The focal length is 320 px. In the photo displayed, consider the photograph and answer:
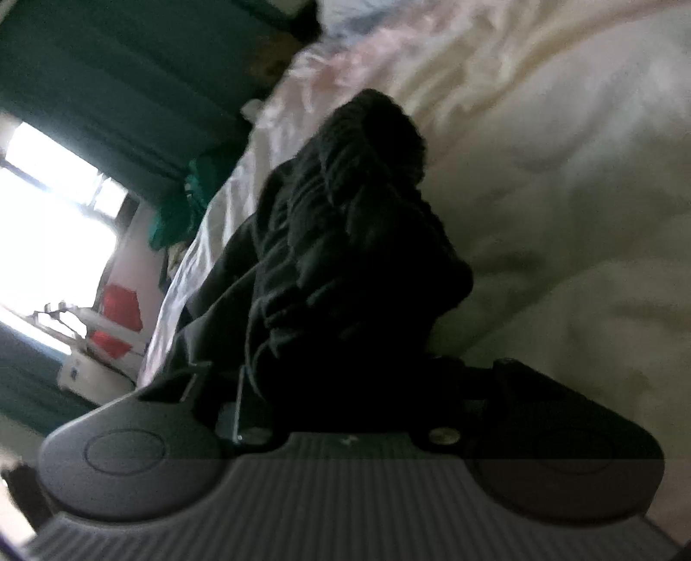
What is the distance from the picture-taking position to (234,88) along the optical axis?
149.5cm

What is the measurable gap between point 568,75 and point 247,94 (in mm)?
1793

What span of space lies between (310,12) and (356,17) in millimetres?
1013

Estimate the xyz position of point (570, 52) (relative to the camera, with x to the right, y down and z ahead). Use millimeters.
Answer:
(136, -137, 132)

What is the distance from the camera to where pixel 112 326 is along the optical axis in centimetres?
110.7

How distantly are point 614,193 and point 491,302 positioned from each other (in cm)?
7.8

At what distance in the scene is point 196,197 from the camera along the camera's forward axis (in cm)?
131.0

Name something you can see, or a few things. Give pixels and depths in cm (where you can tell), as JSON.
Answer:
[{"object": "cream duvet", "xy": [561, 194], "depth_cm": 12.6}, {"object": "bright window", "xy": [43, 207]}]

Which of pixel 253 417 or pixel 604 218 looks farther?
pixel 604 218

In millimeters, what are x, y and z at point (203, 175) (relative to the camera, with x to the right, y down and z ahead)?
(-638, -404, 1230)

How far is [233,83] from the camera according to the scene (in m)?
1.483

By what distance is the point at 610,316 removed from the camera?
9.3cm

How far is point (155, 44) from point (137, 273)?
1.353m

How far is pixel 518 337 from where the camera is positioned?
0.124 metres

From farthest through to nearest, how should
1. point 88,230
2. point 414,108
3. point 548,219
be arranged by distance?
point 88,230 → point 414,108 → point 548,219

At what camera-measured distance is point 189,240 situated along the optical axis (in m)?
1.462

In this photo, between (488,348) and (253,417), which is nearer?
(253,417)

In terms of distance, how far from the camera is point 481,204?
164 mm
